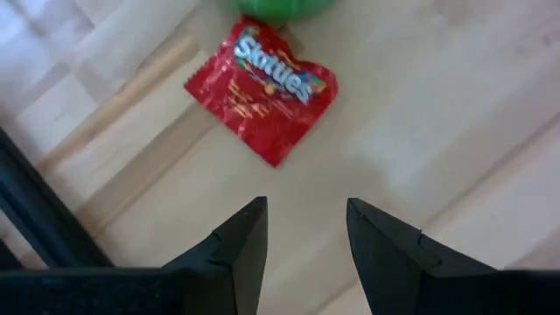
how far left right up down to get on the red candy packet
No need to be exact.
19mm to the left / 34mm up
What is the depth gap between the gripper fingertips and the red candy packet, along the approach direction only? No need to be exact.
~90mm
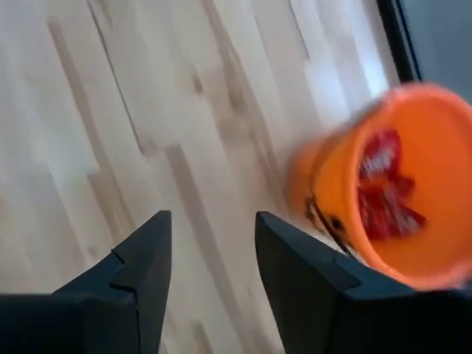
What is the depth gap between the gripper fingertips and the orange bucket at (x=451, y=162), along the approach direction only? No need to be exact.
~195mm
